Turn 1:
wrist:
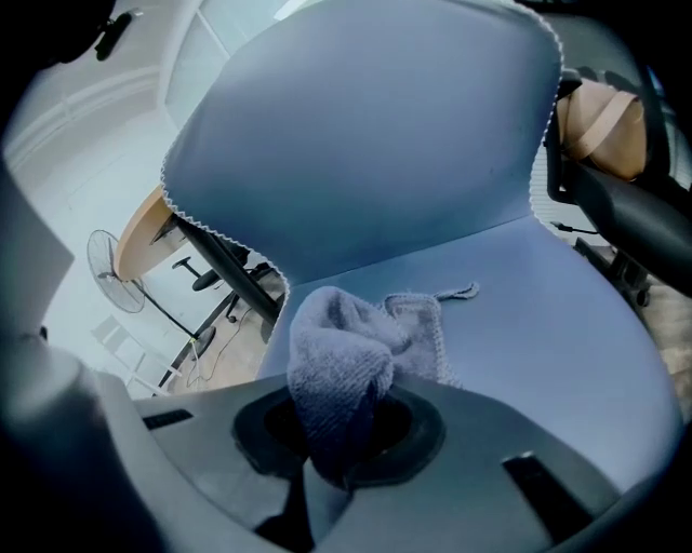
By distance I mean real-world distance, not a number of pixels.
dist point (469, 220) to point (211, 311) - 2114 millimeters
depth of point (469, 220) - 146 millimeters
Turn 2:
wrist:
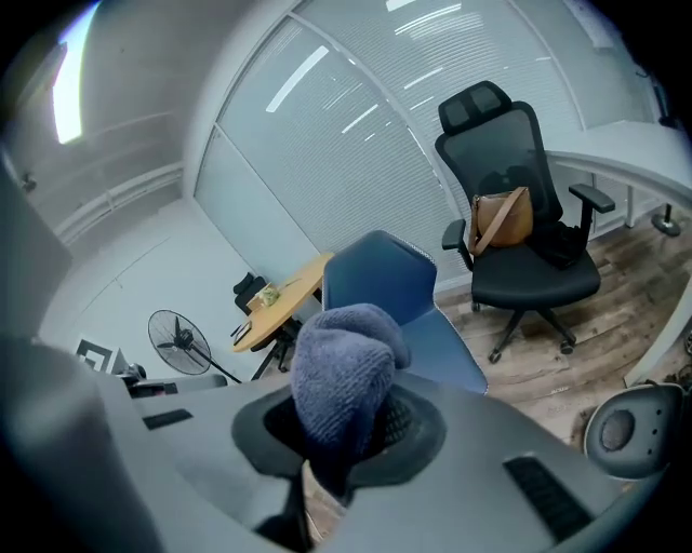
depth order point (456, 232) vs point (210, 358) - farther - point (210, 358)
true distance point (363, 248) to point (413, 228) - 616 millimeters
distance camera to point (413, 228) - 1006 millimeters
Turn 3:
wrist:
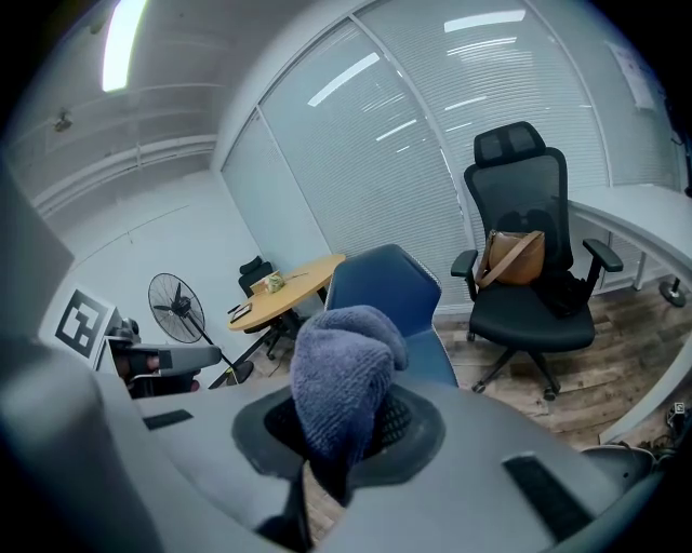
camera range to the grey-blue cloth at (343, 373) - 69 millimeters
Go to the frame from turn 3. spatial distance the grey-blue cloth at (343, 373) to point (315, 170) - 1369 millimeters
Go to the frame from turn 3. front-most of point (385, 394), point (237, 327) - point (385, 394)
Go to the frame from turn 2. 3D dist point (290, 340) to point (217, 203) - 1754 millimeters
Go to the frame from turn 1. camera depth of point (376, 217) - 160 millimeters
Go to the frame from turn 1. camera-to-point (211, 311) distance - 1463 millimeters
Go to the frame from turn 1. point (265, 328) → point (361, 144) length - 1080 millimeters
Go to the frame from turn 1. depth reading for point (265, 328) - 957 millimeters
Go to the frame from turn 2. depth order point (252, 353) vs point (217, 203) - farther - point (252, 353)
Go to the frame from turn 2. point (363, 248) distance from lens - 581 millimeters
